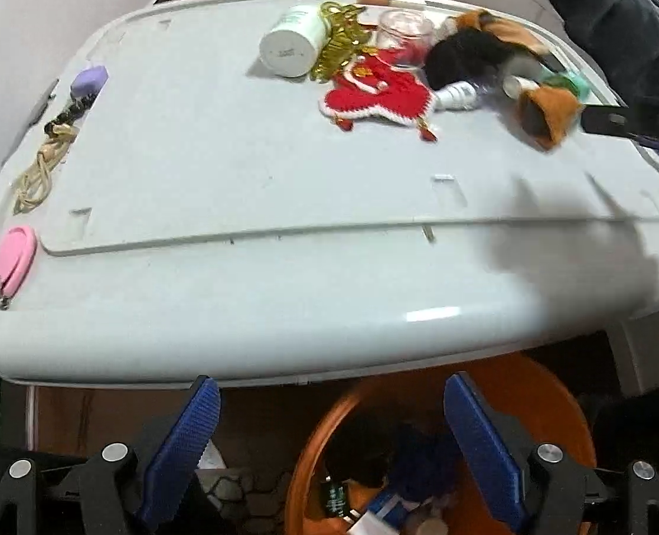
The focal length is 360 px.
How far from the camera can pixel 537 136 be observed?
0.792 feet

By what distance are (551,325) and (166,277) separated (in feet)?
0.674

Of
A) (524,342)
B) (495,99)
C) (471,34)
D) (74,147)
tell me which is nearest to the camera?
(524,342)

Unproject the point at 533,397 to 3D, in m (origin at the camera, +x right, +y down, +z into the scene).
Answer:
(0.166, 0.103, 0.247)

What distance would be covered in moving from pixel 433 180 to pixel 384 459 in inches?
12.30

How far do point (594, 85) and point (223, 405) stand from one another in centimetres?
66.1

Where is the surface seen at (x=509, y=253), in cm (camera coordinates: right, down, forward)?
(10.2, -0.9, 19.0)

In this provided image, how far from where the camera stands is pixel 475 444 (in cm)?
8.3

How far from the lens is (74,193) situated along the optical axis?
0.613 ft

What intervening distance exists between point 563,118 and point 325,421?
10.97 inches

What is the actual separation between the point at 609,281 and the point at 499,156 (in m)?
0.116

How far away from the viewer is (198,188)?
194 millimetres

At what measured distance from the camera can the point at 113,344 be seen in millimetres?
145

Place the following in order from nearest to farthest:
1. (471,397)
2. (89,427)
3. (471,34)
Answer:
(471,397) → (471,34) → (89,427)

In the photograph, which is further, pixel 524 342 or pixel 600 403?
pixel 600 403

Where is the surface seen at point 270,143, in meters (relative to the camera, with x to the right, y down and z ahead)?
(-0.037, -0.077, 0.216)

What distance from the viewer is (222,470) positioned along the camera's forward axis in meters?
0.412

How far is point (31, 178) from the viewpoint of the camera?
0.611 feet

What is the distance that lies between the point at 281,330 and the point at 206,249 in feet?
0.194

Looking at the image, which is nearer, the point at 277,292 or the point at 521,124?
the point at 277,292

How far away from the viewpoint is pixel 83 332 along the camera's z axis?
145 mm

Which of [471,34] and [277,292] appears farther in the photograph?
[471,34]

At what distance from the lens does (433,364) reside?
0.175 metres
